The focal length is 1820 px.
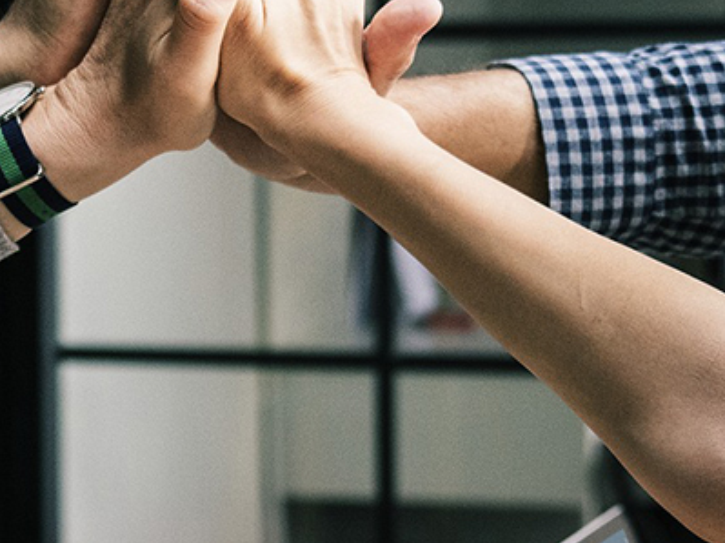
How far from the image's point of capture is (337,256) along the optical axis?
11.3 ft

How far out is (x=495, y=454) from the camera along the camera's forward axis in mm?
3419

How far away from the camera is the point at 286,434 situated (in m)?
3.49

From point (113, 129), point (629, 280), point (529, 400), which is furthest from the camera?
point (529, 400)

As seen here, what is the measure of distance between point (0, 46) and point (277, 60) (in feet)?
0.78

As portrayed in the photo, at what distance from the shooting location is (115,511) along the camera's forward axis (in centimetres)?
359

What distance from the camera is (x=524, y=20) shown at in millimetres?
3320

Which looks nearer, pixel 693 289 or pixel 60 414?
pixel 693 289

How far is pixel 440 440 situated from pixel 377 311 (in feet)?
0.88

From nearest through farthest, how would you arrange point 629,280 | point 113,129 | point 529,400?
1. point 629,280
2. point 113,129
3. point 529,400

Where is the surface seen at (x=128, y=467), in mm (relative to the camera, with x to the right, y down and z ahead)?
(-460, 384, 3568)

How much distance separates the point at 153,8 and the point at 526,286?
1.49 feet

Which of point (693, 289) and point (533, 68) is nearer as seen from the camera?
point (693, 289)

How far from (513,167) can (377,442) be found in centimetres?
210

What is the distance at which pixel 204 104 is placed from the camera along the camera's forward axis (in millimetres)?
1285

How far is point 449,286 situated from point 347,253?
244 centimetres

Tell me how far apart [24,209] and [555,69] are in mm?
494

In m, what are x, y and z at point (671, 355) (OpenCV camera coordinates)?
(0.16, 0.04, 0.93)

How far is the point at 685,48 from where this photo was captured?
57.2 inches

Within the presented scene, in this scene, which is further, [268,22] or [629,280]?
[268,22]

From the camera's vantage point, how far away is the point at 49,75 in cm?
136

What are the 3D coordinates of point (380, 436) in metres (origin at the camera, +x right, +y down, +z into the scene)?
(0.03, 0.31, 3.44)

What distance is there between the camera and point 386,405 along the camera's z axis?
3438 mm
